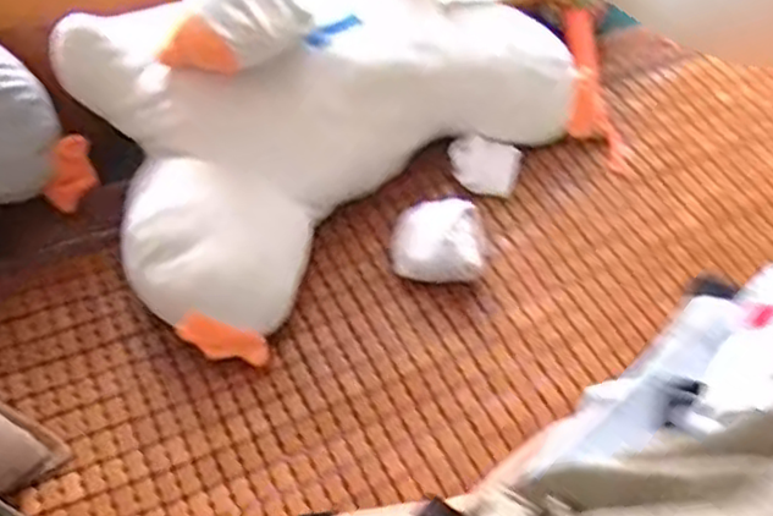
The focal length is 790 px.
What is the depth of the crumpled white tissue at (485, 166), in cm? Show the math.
Opposite edges: (448, 155), (522, 155)
Actual size ≈ 8.2 cm
Size in pixels = 522 − 448 = 74 px
Depth = focal length × actual size ÷ size in pixels = 790 × 8.2 ÷ 74 = 87.5 cm
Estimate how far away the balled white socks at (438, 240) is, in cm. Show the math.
Opposite edges: (389, 243), (488, 243)
Actual size ≈ 9.9 cm
Size in pixels = 488 − 389 = 99 px
Depth = focal length × actual size ÷ size in pixels = 790 × 9.9 ÷ 99 = 79.0 cm
